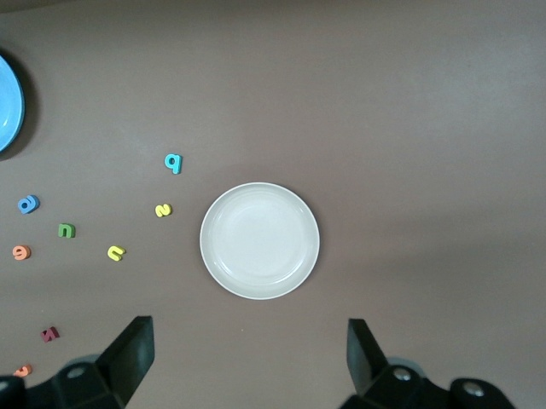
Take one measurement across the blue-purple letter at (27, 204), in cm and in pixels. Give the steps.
True size ≈ 4.0 cm
Endpoints: (19, 209), (39, 199)
Apparent size = √((39 − 19)² + (209 − 199)²) = 22 px
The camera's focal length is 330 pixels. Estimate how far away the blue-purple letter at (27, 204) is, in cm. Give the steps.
Depth = focal length × true size / apparent size = 330 × 4.0 / 22 = 60.0 cm
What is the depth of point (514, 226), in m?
0.55
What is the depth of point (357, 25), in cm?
52.7
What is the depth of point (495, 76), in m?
0.53
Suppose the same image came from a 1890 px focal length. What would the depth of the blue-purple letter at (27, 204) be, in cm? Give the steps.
Depth = focal length × true size / apparent size = 1890 × 4.0 / 22 = 343.6 cm
